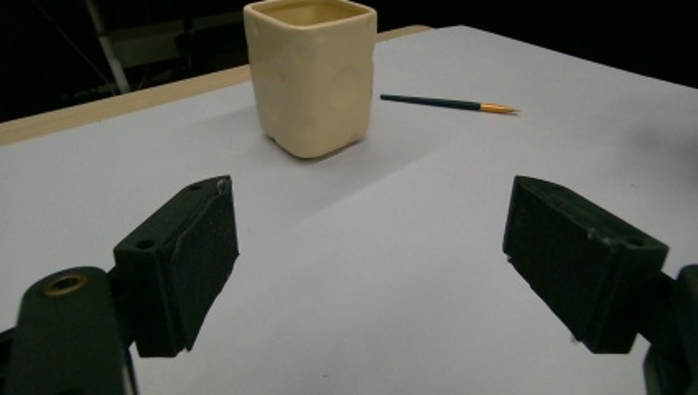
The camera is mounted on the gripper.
| the cup at (310, 73) compared to the paintbrush at (448, 104), nearer | the cup |
| spatial distance the paintbrush at (448, 104) to the cup at (310, 73) | 20.0 centimetres |
| the point at (476, 104) camera range | 39.3 centimetres |
| additional distance the point at (456, 63) beyond the point at (277, 157) | 18.9 centimetres |
| viewer distance to the point at (362, 325) | 19.6 centimetres |
